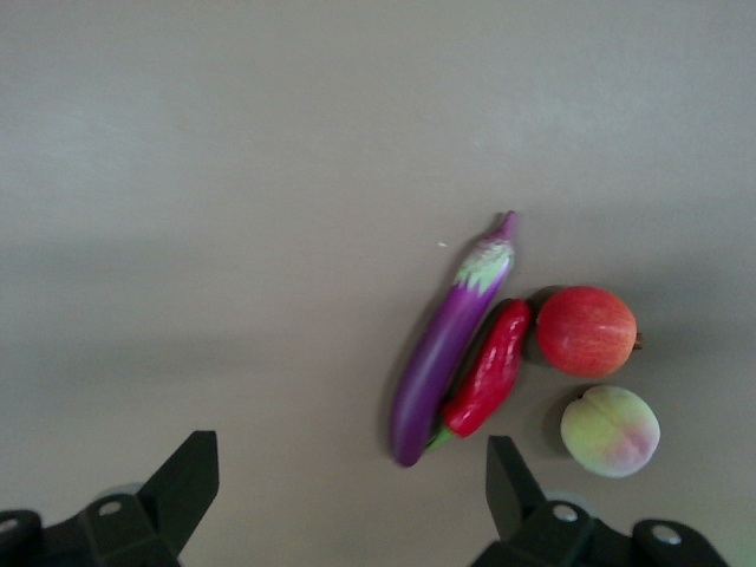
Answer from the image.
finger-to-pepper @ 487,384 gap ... 26.1 centimetres
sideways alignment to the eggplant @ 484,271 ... right: 9.5 centimetres
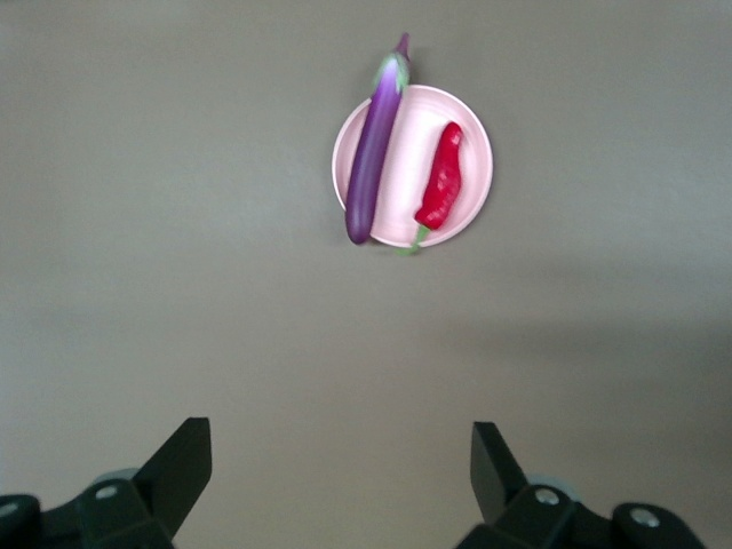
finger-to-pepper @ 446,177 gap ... 42.7 centimetres
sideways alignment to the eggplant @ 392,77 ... right: 3.6 centimetres
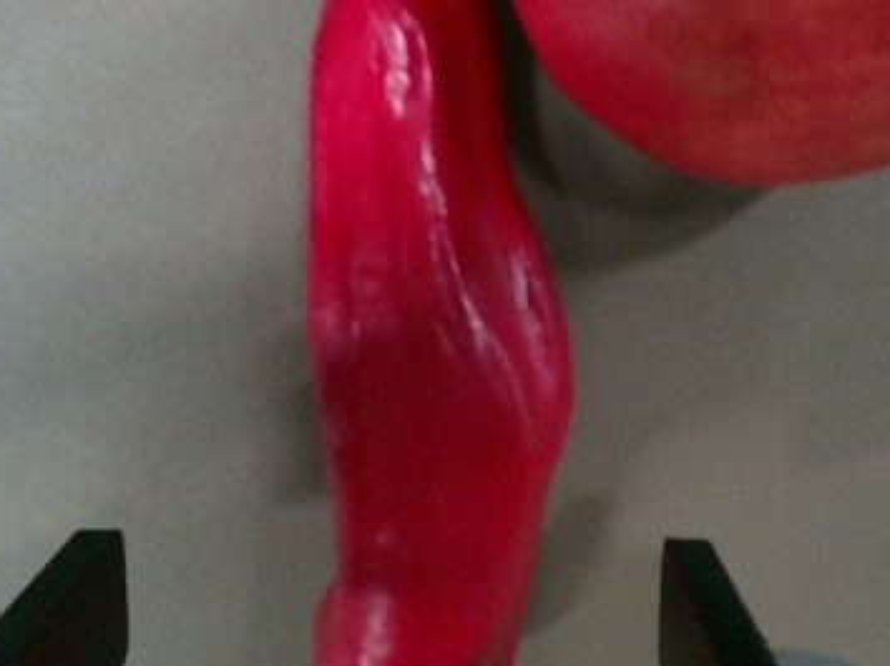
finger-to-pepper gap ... 5.1 centimetres
